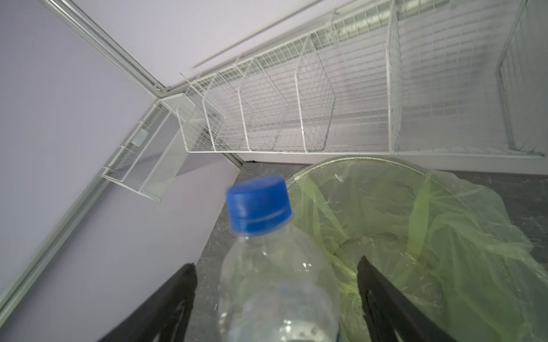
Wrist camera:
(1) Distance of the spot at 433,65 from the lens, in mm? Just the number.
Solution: 283
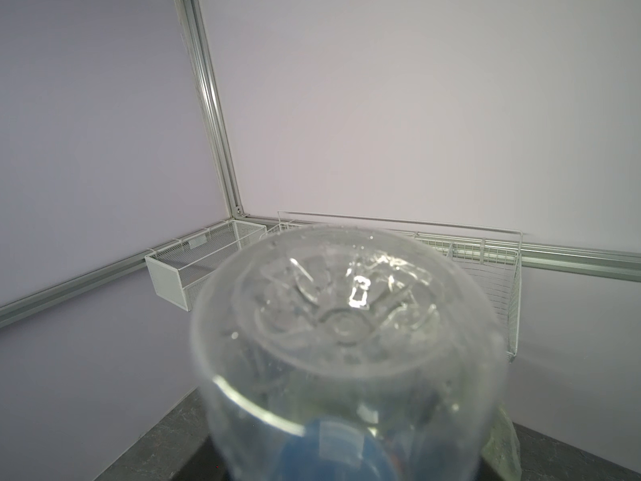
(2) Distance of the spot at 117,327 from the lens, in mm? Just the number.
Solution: 667
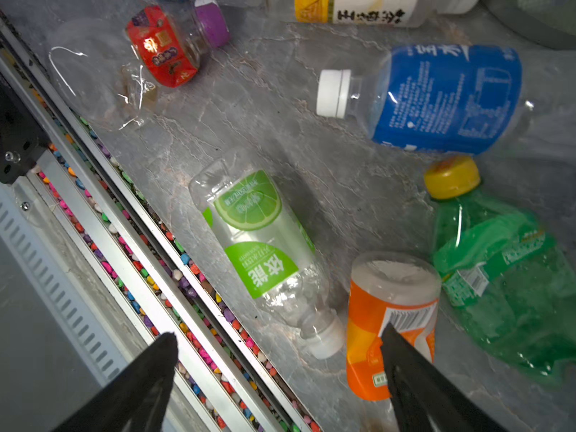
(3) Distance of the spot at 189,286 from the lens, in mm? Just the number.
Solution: 267
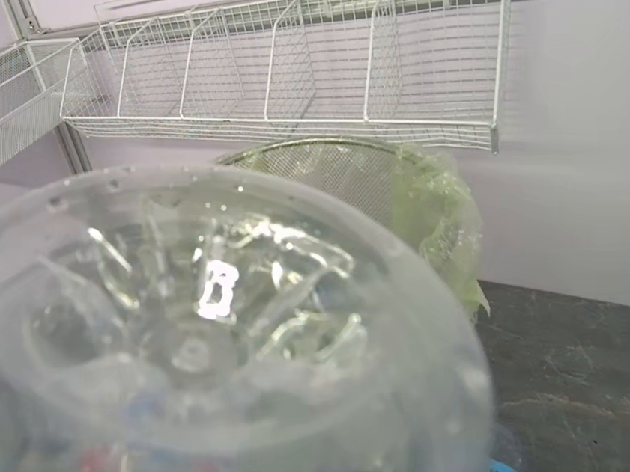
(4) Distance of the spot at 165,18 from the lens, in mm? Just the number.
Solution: 684
